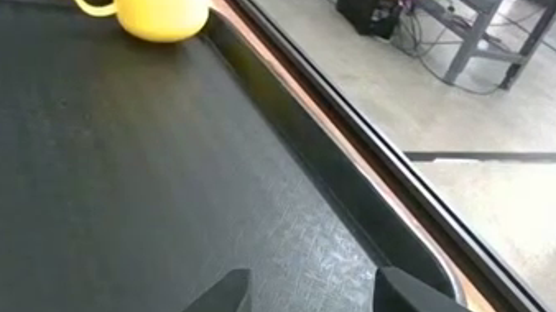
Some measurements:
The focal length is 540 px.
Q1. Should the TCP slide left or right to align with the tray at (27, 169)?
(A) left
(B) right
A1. A

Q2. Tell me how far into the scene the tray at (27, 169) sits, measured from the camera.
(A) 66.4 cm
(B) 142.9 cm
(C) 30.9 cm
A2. C

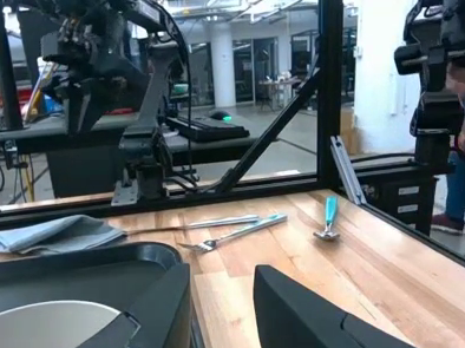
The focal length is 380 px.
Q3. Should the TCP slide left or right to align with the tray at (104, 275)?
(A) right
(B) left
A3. B

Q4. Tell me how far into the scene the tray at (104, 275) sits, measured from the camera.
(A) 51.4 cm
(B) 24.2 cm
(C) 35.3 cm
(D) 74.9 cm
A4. A

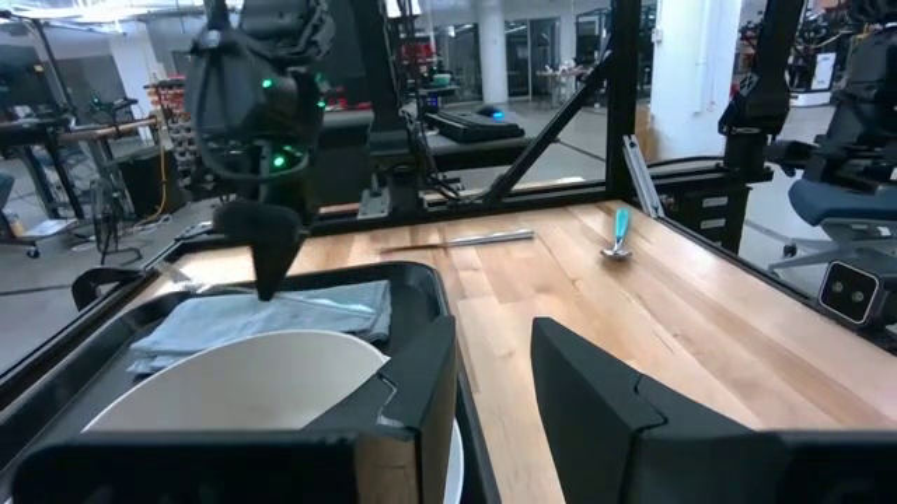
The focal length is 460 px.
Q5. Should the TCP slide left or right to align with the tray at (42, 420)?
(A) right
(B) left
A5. B

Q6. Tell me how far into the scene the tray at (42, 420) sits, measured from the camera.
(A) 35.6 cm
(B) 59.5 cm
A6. A

